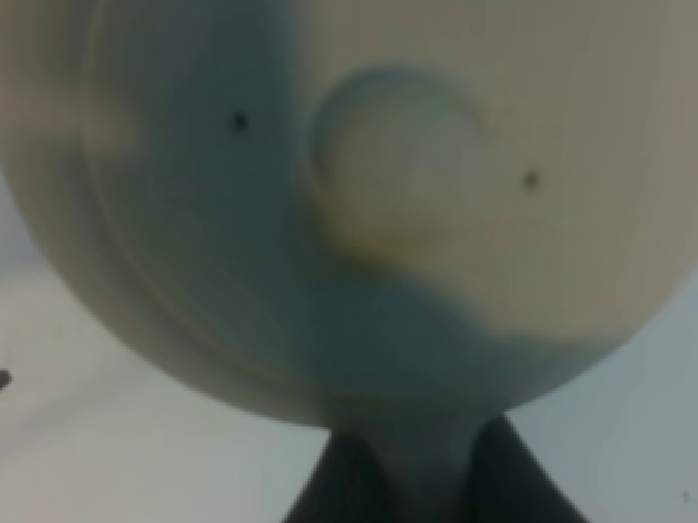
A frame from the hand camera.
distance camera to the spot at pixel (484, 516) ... 99 millimetres
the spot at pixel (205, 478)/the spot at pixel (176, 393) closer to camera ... the spot at pixel (176, 393)
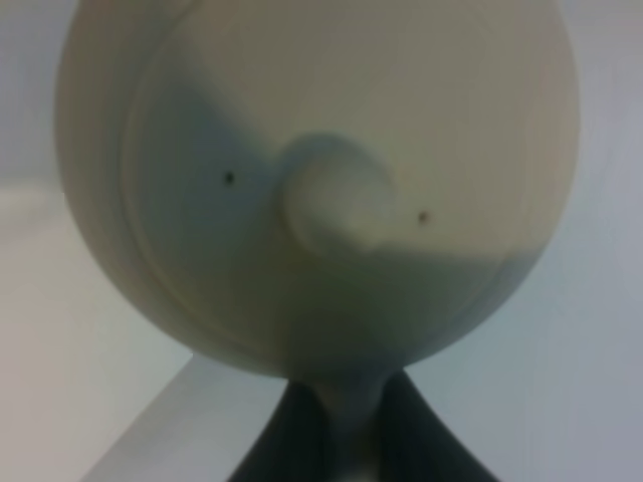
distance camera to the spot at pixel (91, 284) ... 250 millimetres
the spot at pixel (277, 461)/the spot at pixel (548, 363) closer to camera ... the spot at pixel (277, 461)
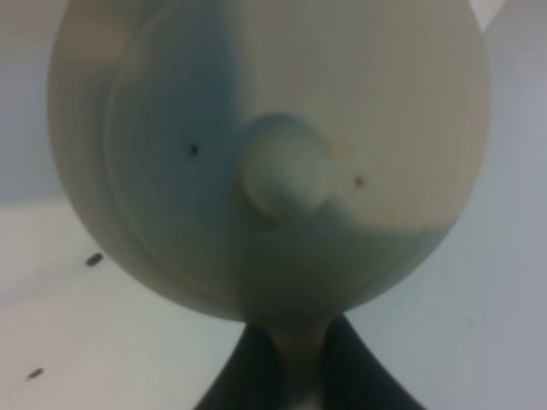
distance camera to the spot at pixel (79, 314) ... 232 millimetres
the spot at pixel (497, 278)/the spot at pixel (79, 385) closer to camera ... the spot at pixel (79, 385)
